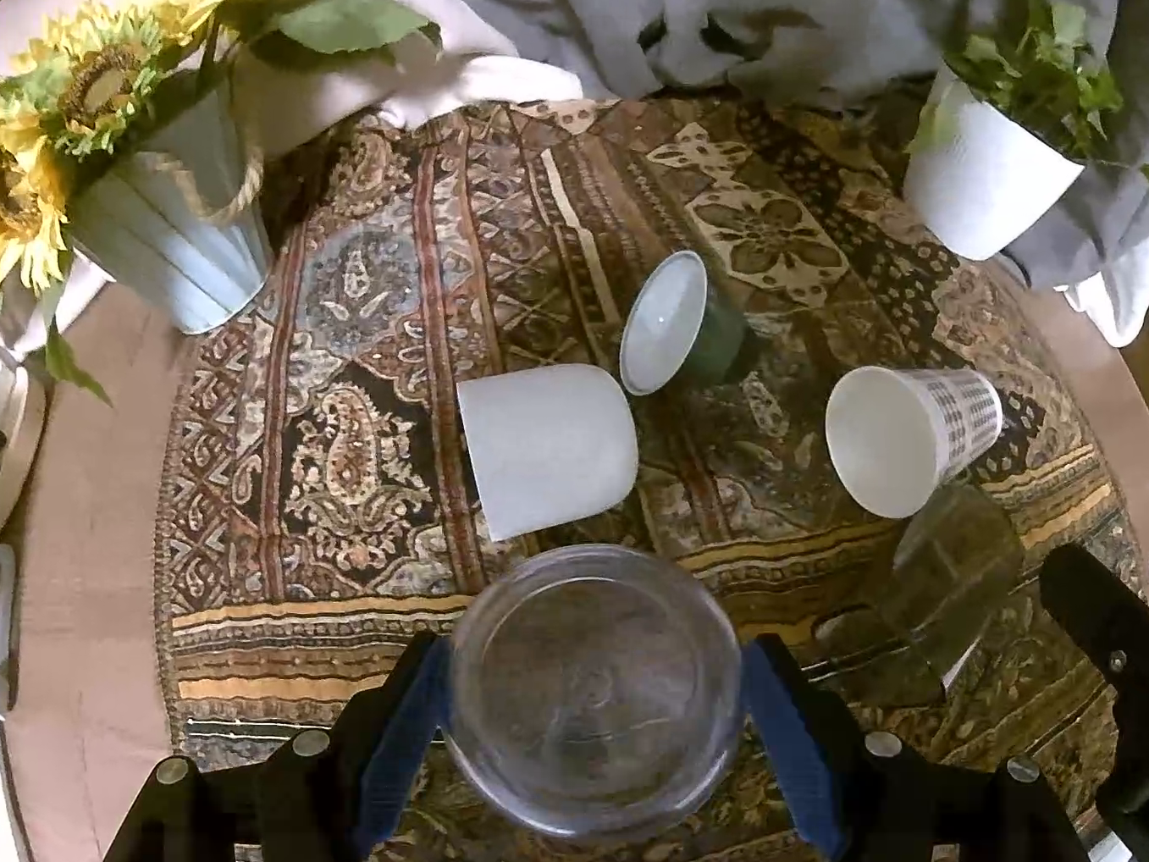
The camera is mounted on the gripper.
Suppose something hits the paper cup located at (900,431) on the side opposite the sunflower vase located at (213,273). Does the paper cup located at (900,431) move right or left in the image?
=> Left
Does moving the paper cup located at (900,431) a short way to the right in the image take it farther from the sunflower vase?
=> Yes
